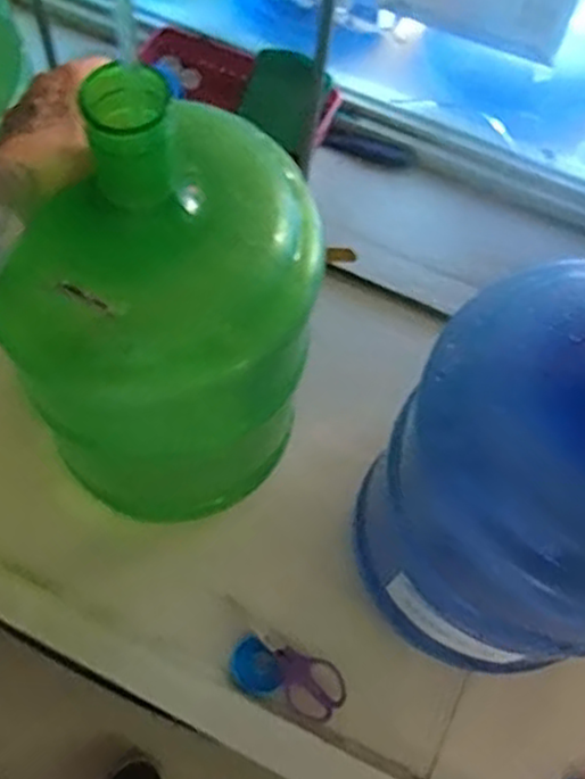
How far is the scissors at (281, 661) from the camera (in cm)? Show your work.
Edge pixels: (229, 597), (327, 723)
Physical size across the line of sight ≈ 15.7 cm
Size in the image = √((327 − 229)² + (723 − 597)²) = 160 px
Focal length ≈ 810 px
Distance = focal length × physical size / size in the image = 810 × 15.7 / 160 = 79.5 cm
